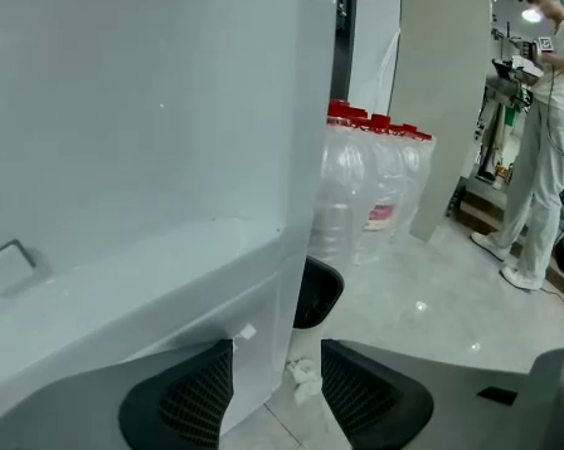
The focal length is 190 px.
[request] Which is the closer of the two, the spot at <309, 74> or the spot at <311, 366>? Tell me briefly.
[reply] The spot at <309, 74>, I think.
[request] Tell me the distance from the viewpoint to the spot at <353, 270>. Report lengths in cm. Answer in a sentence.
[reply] I'd say 65.3 centimetres.
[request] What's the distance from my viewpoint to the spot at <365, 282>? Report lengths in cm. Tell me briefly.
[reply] About 60.7 centimetres from the camera.
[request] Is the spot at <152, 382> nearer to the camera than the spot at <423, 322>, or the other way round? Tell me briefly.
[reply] The spot at <152, 382>.
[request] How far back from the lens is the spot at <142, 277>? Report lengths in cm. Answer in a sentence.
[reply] I'd say 6.0 centimetres.
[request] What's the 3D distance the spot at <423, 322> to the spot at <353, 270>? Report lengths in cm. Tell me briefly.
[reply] Around 29.5 centimetres, point to point.
